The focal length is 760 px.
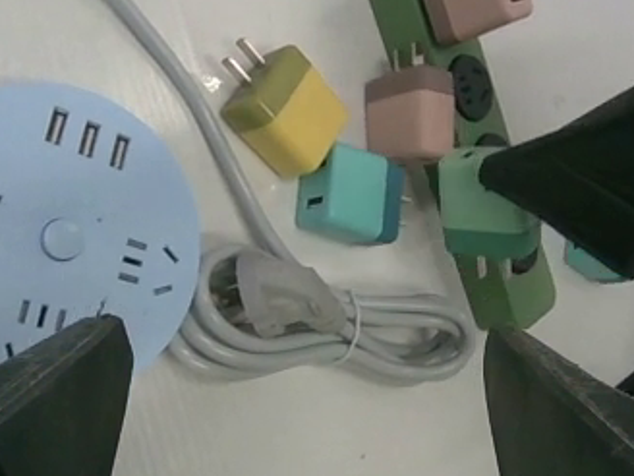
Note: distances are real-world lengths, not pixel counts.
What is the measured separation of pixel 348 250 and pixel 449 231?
50mm

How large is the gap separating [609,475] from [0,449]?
0.237 feet

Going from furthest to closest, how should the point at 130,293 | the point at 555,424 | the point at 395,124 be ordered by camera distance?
the point at 395,124
the point at 130,293
the point at 555,424

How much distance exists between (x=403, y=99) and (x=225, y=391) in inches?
6.36

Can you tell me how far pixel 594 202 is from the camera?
0.947ft

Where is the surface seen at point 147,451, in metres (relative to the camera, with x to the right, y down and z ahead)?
(-0.067, 0.084, 0.297)

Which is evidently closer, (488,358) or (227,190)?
(488,358)

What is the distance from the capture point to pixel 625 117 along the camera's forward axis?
0.267m

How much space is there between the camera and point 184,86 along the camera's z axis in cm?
32.0

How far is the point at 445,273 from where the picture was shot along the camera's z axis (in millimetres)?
423

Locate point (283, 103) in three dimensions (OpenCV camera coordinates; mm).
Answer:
(-14, -57, 325)

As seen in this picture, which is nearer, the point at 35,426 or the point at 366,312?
the point at 35,426

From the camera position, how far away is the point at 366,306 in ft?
1.132

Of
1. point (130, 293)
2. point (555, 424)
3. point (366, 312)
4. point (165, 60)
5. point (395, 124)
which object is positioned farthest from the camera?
point (395, 124)

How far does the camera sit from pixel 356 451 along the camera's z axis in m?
0.369

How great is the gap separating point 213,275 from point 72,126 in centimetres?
7.8

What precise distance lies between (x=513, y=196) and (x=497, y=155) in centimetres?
1.8

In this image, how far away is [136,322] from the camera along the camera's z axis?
269mm

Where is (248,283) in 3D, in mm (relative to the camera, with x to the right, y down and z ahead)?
(-26, 17, 289)

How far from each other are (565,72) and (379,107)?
212mm

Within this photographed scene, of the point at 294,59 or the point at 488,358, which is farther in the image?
the point at 294,59

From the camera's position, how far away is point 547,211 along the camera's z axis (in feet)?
0.999

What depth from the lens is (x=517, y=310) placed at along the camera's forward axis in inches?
16.47
